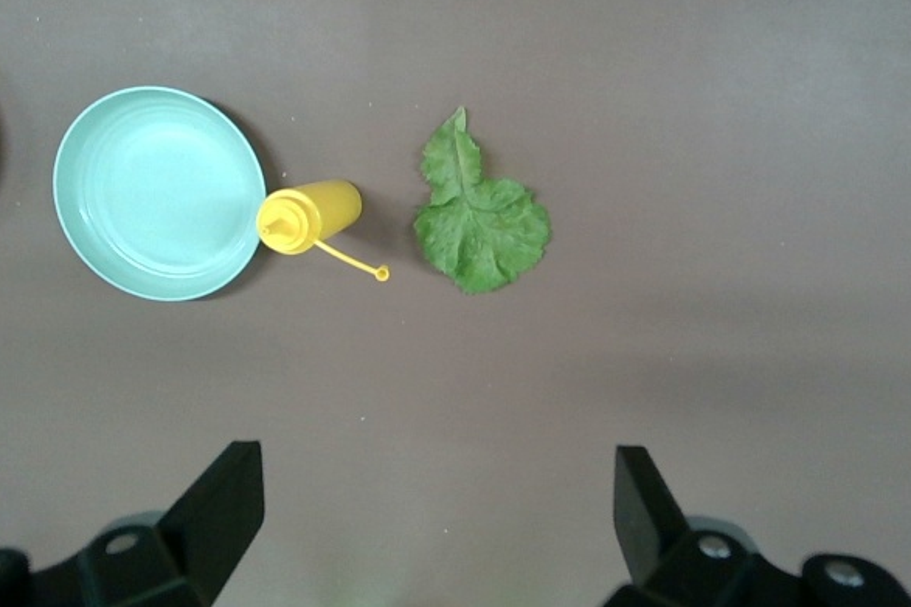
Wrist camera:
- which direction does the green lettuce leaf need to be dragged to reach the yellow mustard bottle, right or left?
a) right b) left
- b) left
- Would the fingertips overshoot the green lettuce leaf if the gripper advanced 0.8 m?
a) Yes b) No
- a) Yes
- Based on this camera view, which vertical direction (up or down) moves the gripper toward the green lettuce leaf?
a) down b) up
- b) up
